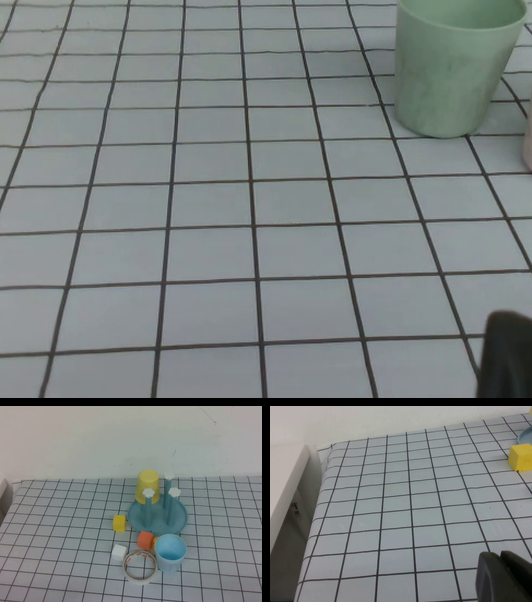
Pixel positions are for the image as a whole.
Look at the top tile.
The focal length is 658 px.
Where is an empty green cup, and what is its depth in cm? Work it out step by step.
Position in the image: (456, 52)
Endpoints: (394, 54), (509, 60)
Apparent span = sqrt((509 - 394)^2 + (60 - 54)^2) = 115 px
Real span ≈ 6.3 cm
Depth = focal length * real span / apparent span = 658 * 6.3 / 115 = 36.0 cm
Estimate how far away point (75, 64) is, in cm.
45.0
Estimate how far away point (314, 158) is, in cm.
38.4
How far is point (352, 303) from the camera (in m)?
0.305
